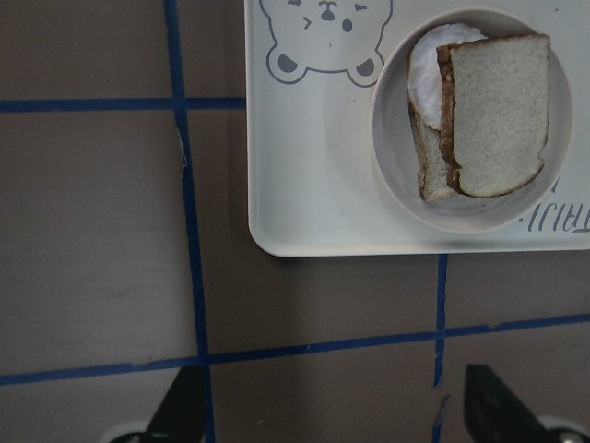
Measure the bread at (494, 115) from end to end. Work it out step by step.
Actual size ≈ 13.4 cm
Edges: (493, 39), (496, 195)
Size in the image = √((496 − 493)² + (195 − 39)²) = 156 px
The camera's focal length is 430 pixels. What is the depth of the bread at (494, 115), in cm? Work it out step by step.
Depth = focal length × actual size / size in the image = 430 × 13.4 / 156 = 36.9 cm
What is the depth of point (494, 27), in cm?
37.0
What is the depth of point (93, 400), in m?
0.432
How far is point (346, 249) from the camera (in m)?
0.422
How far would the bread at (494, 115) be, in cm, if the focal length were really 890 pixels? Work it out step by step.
Depth = focal length × actual size / size in the image = 890 × 13.4 / 156 = 76.4 cm
